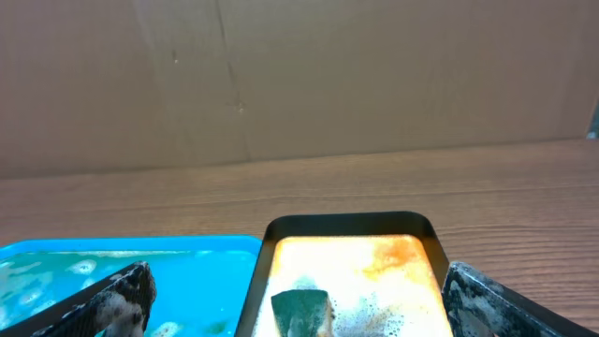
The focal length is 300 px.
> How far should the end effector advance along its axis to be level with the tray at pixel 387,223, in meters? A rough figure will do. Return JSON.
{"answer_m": 0.23}
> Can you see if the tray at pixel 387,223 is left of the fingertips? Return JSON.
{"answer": false}
